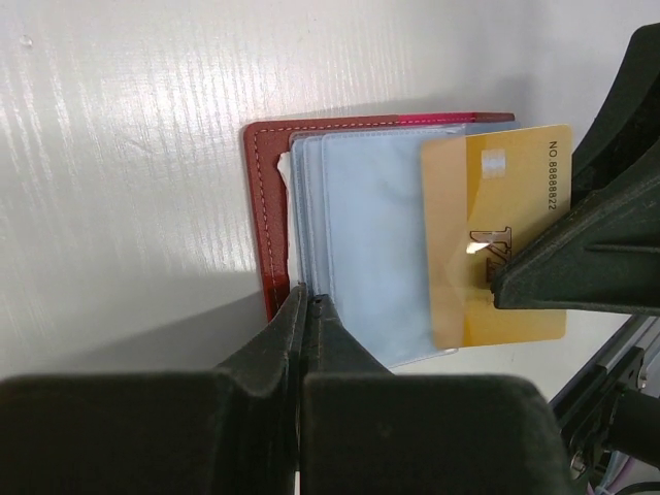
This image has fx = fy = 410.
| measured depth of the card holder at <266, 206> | 14 cm |
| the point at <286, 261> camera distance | 15 cm |
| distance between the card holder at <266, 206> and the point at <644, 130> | 14 cm |
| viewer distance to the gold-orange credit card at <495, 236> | 15 cm |
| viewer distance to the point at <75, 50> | 10 cm |
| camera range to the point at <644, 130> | 15 cm |
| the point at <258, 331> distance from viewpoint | 15 cm |
